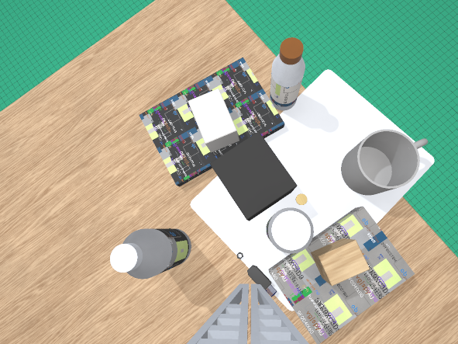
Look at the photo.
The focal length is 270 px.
Question: How much does the wrist need to advance for the fingertips to be even with the spot at [280, 75]?
[A] 213.2 centimetres
[B] 109.5 centimetres
[C] 28.9 centimetres
[D] 56.2 centimetres
Answer: [C]

Question: Sideways move to line up with the block near [339, 261], please.
[A] right by 11.3 centimetres
[B] left by 11.3 centimetres
Answer: [A]

Question: Figure out the distance from the fingertips to the bottle near [151, 251].
[A] 42.1 centimetres
[B] 23.6 centimetres
[C] 13.3 centimetres
Answer: [B]

Question: So if I just push forward from here, do I pass within 1 centimetre of the box near [253, 175]?
[A] No
[B] Yes
Answer: [A]

Question: Shift needed to aim at the book near [349, 294], excluding any forward motion?
[A] right by 14.2 centimetres, up by 14.8 centimetres
[B] right by 14.2 centimetres, down by 14.8 centimetres
[C] left by 14.2 centimetres, up by 14.8 centimetres
[D] left by 14.2 centimetres, down by 14.8 centimetres
Answer: [B]

Question: the can or the block near [214, 120] closer to fingers
[A] the can
[B] the block
Answer: [A]

Question: how far forward must the claw go to be level with the coin
[A] 71.6 centimetres
[B] 33.8 centimetres
Answer: [B]

Question: which way to nudge the arm for the spot at [370, 245], left or right
[A] left
[B] right
Answer: [B]

